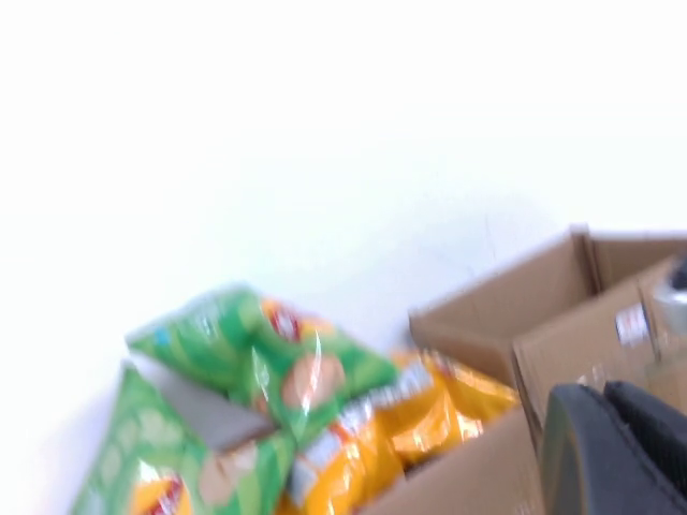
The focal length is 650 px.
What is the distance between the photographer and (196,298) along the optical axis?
0.604 meters

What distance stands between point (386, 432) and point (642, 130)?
0.559m

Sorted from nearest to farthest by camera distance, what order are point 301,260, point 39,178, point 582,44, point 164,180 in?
point 39,178 < point 164,180 < point 301,260 < point 582,44

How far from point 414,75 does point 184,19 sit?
0.239 meters

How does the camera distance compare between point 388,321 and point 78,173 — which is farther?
point 388,321

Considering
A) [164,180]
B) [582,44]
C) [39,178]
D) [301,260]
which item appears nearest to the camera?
[39,178]

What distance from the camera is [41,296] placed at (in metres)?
0.553

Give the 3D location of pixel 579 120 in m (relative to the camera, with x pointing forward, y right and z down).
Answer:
(0.781, 0.285, -0.174)

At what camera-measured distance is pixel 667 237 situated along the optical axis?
0.666 m

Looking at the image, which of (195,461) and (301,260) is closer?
(195,461)

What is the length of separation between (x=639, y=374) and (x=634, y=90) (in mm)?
395

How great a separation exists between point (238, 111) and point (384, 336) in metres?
0.278

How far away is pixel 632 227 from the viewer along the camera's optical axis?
84.3 centimetres

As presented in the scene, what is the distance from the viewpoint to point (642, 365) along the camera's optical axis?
60.3cm

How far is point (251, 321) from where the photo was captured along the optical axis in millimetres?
509

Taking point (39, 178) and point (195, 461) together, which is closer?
point (195, 461)

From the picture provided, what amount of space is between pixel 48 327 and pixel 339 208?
0.949ft

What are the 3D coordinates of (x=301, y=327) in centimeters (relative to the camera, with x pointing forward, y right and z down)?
(50.6, -3.1, 4.9)

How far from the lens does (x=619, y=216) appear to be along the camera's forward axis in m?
0.829

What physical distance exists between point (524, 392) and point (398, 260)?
209 mm

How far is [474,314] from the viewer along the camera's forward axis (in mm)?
716

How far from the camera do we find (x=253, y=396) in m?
0.515

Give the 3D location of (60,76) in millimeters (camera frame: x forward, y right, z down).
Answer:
(538, -230, -156)
